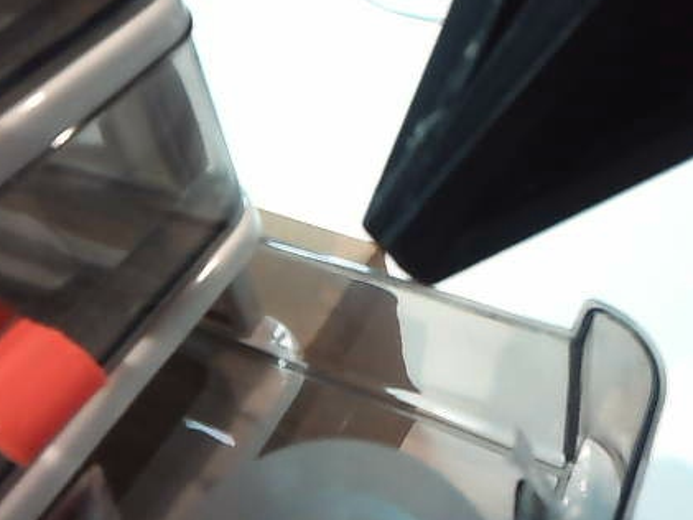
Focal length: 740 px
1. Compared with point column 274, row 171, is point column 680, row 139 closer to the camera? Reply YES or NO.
YES.
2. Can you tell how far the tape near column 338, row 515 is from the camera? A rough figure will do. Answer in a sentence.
It's 11 cm away.
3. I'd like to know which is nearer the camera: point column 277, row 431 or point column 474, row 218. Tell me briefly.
Should be point column 474, row 218.
